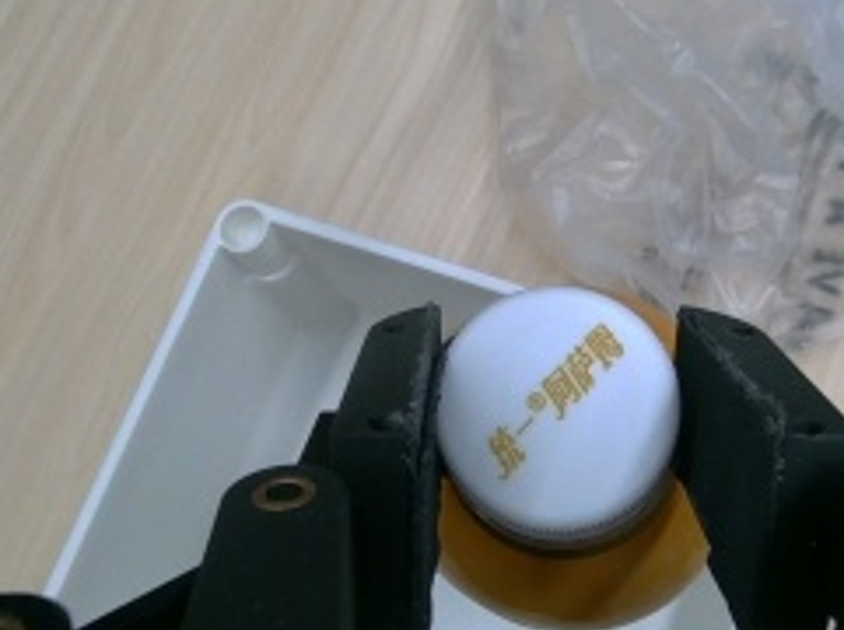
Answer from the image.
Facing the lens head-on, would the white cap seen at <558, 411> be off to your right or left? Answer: Left
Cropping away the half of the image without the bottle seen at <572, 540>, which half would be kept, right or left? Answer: Right
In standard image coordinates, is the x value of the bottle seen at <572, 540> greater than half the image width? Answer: Yes
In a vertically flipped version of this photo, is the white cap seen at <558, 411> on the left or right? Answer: Right
